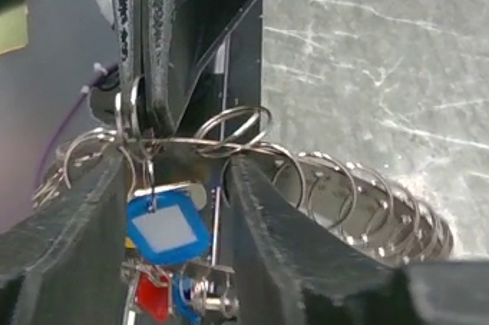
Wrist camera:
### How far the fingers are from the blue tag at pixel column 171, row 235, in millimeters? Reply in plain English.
The gap between the jaw tips and the blue tag at pixel column 171, row 235 is about 25 millimeters.

